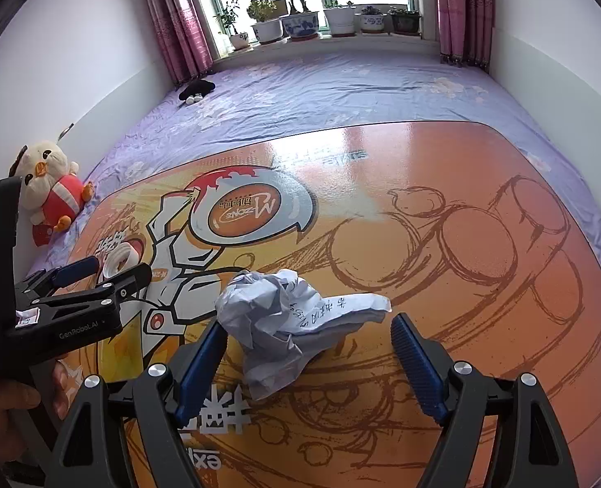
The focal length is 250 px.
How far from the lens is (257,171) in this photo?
0.23 meters

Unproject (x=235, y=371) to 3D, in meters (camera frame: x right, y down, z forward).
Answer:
(-0.036, 0.068, 0.121)

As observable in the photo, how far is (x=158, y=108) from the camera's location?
131.3 centimetres

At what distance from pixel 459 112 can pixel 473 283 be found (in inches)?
35.88

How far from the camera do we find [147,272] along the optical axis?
169 mm

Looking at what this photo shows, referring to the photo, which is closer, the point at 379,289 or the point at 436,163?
the point at 379,289

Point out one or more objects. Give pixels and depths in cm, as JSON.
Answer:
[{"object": "crumpled grey paper ball", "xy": [287, 322], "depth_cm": 10.6}]

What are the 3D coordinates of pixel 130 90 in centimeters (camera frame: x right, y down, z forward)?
(-109.0, -97.8, 111.2)

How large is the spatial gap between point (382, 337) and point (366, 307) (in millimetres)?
27

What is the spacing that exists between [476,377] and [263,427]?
0.10 meters

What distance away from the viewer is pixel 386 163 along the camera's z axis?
0.659ft

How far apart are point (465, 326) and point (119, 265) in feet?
0.89

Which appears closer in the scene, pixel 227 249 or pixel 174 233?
pixel 227 249

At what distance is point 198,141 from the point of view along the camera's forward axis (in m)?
0.87

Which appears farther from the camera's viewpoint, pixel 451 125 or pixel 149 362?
pixel 451 125

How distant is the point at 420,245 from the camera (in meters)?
0.14

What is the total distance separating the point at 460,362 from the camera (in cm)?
6.9

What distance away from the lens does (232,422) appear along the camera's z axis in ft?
0.34
